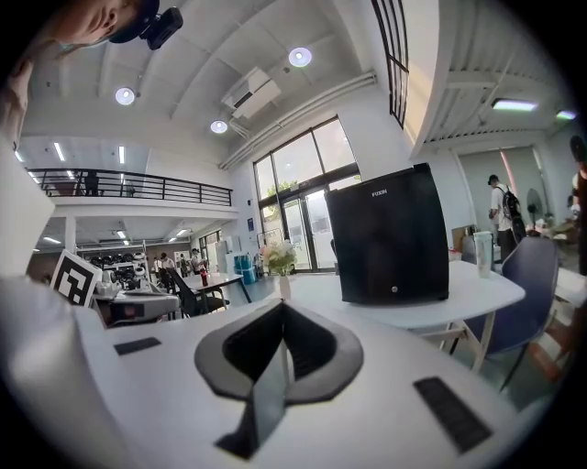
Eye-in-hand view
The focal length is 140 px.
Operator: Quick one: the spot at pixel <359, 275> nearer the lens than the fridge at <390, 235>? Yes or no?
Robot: no
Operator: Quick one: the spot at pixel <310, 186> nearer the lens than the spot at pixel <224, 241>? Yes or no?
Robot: yes
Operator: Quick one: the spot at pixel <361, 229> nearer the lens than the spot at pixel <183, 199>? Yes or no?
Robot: yes
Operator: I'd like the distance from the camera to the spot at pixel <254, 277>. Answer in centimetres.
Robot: 406
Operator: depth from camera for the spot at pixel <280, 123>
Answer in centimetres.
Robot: 370
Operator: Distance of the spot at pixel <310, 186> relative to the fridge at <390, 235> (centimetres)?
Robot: 381
